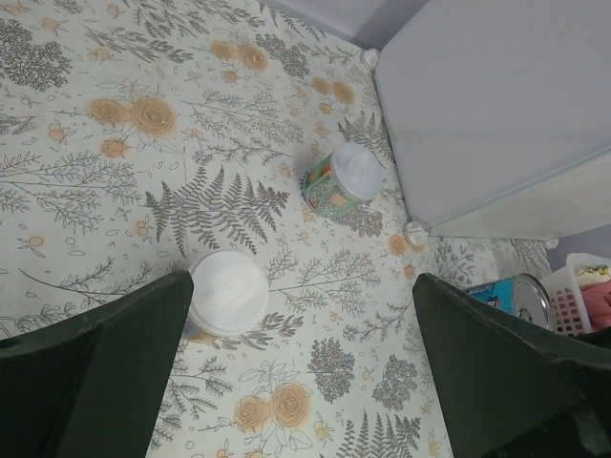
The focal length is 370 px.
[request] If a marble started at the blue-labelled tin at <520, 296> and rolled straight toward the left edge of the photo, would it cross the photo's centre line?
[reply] Yes.
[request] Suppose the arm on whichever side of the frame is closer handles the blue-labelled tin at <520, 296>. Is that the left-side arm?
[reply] No.
